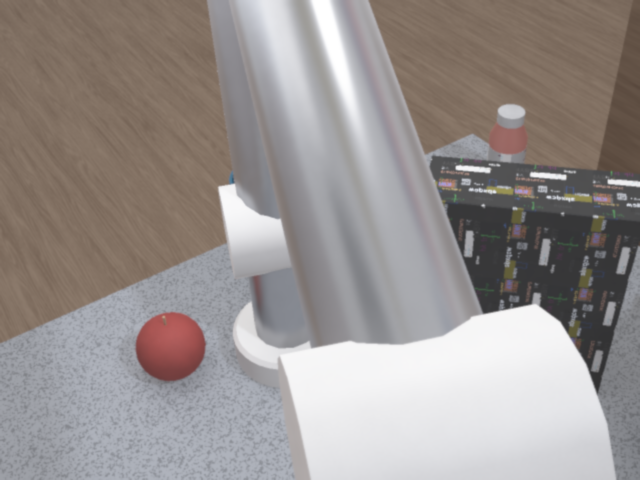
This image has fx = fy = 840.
In camera coordinates, the spot at pixel (x=569, y=469) has a depth of 24.0 cm.
The distance between the lens and the spot at pixel (x=310, y=74) is 32.5 cm.
The distance separating the spot at pixel (x=569, y=469) and the spot at pixel (x=637, y=162) is roughly 111.9 cm.
The camera is separated from the spot at pixel (x=470, y=112) by 279.4 cm.
Of the spot at pixel (x=238, y=327) and the spot at pixel (x=349, y=60), the more distant from the viewpoint is the spot at pixel (x=238, y=327).
